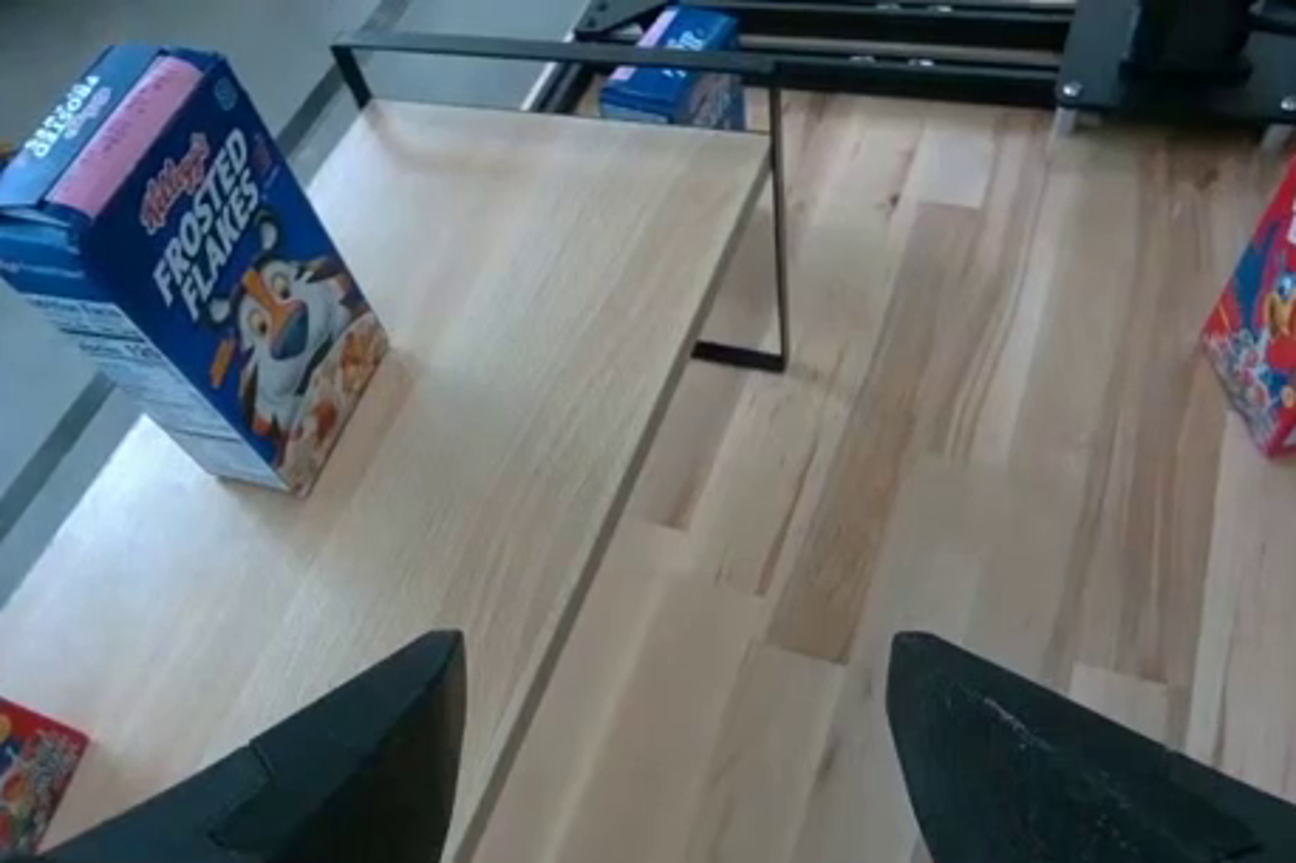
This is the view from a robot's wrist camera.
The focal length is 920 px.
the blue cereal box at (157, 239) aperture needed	0.080 m
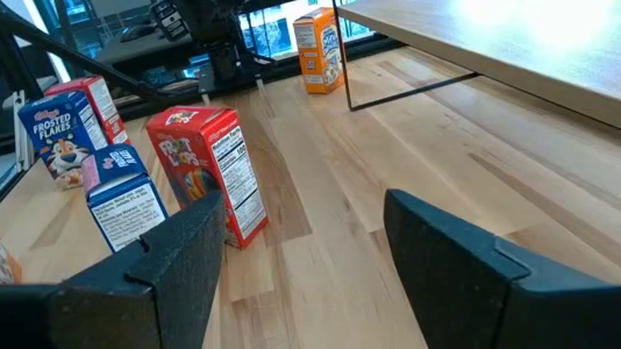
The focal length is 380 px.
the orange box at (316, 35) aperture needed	0.074 m
